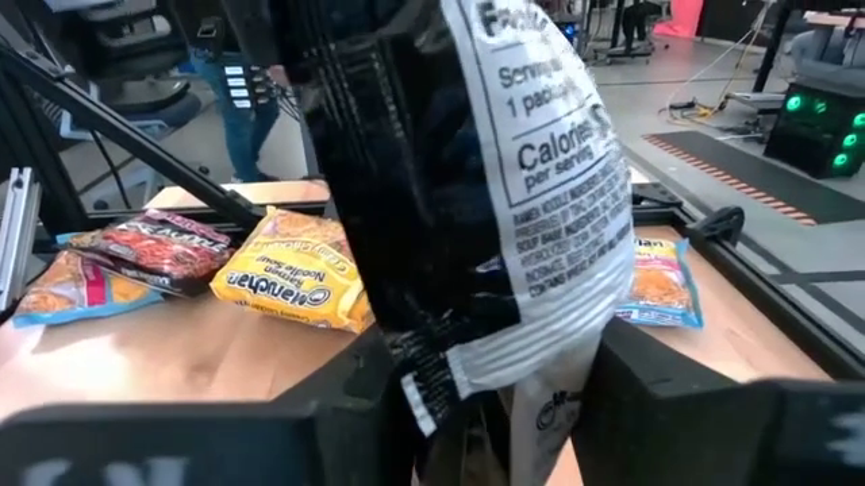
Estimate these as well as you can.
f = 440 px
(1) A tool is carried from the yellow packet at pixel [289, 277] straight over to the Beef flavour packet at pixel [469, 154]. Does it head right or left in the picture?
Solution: right
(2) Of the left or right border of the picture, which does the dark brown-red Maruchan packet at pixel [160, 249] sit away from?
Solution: right
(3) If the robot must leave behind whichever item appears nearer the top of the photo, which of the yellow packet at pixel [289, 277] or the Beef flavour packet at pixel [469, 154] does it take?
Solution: the yellow packet
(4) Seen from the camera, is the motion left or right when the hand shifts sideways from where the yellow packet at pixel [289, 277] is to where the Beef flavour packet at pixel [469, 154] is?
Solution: right
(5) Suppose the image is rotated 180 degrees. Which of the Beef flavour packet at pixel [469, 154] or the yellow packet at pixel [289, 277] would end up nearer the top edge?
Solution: the yellow packet
